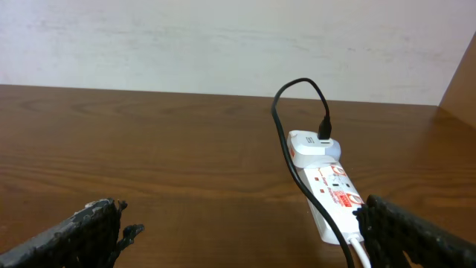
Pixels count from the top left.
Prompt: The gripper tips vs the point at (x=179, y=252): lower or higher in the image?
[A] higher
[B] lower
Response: [A]

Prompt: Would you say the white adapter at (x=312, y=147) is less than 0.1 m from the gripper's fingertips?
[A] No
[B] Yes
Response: [A]

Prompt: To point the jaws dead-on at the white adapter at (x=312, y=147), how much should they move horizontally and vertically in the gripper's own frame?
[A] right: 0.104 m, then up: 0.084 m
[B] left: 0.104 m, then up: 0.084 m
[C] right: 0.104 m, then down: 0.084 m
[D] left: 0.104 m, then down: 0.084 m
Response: [C]

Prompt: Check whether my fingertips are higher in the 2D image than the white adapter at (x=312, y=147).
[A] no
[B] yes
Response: [A]

